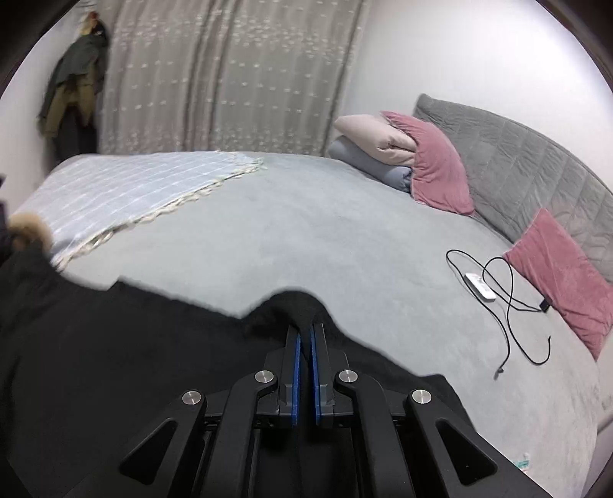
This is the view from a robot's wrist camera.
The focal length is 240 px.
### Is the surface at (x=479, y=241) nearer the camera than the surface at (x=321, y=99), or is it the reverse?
The surface at (x=479, y=241)

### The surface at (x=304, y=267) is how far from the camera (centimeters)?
33.9 cm

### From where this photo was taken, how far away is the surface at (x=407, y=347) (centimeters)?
25.5 cm

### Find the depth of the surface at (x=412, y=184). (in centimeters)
98.7 cm

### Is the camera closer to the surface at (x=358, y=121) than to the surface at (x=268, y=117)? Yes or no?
Yes

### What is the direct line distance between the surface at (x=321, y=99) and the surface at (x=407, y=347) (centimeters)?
221.4 cm

